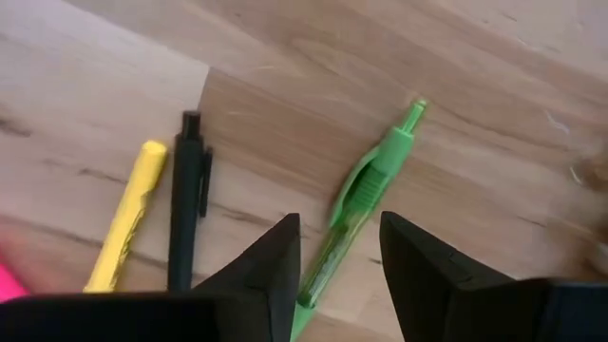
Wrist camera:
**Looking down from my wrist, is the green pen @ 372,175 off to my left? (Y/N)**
N

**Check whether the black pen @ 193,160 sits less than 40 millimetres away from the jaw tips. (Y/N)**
N

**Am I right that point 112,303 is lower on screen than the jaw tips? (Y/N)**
Y

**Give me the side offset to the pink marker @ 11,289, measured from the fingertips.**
left: 14.1 centimetres

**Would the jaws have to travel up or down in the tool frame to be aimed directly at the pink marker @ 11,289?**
down

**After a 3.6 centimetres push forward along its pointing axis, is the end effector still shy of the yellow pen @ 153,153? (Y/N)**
N

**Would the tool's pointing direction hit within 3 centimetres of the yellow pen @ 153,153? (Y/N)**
N

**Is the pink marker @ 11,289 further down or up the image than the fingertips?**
down

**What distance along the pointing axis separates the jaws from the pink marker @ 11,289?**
~1.1 centimetres

